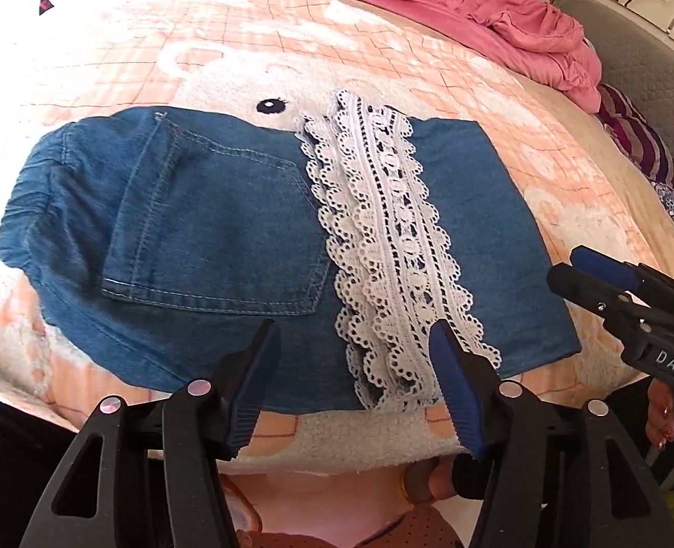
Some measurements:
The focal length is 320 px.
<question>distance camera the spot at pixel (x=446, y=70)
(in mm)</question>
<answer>403 millimeters, roughly.</answer>
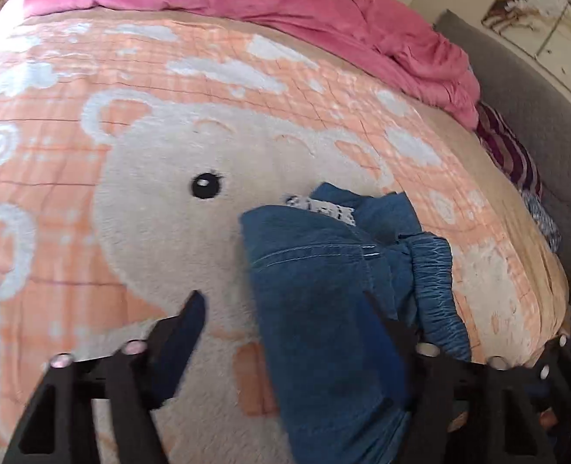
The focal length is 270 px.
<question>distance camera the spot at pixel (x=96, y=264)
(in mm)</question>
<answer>138 millimeters, roughly.</answer>
